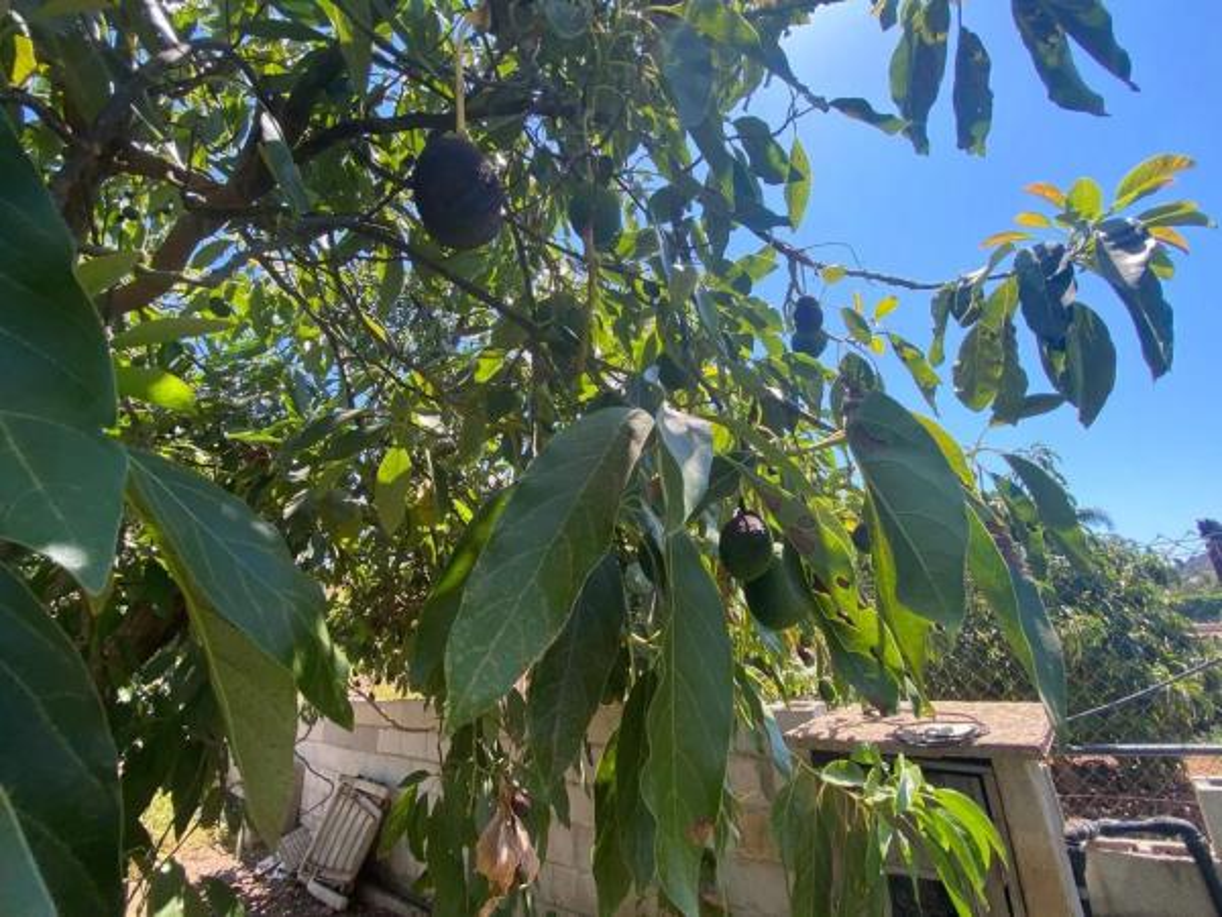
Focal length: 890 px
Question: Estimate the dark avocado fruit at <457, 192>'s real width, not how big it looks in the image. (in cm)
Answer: I'd estimate 7.1 cm.

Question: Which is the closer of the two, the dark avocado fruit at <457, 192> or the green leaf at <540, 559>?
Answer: Closer: the green leaf

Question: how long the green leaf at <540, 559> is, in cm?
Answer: It's 16.1 cm long.

